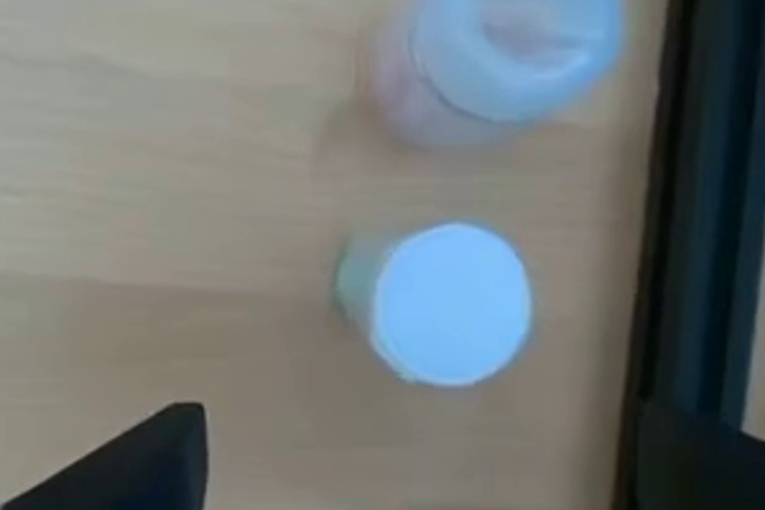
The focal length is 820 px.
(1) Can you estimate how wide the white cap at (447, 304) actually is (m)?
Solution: 0.027 m
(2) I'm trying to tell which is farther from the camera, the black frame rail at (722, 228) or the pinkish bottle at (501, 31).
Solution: the black frame rail
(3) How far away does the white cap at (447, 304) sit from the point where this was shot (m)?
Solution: 0.131 m
